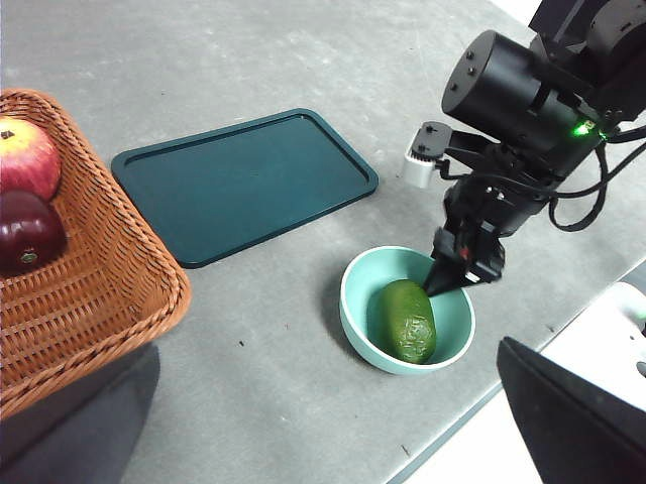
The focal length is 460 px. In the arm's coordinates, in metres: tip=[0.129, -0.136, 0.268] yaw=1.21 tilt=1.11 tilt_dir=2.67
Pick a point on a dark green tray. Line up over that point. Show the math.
Dark green tray: pixel (243, 182)
Spot straight below the gripper: below the image
Error right in the image ≈ -0.047 m
Error up in the image ≈ 0.324 m
Image right, in the arm's axes = (cos(yaw), sin(yaw)) = (cos(1.21), sin(1.21)) = (0.353, 0.936)
Image up, in the arm's axes = (-sin(yaw), cos(yaw)) = (-0.936, 0.353)
Move = error right * image right + error up * image up = -0.047 * (0.353, 0.936) + 0.324 * (-0.936, 0.353) = (-0.320, 0.070) m
Target = tip + move = (0.129, -0.136) + (-0.320, 0.070) = (-0.191, -0.066) m
Distance to move = sqrt((-0.320)^2 + 0.070^2) = 0.328 m
Lined up before the move (within 0.02 m)? 0.328 >= 0.02, so no
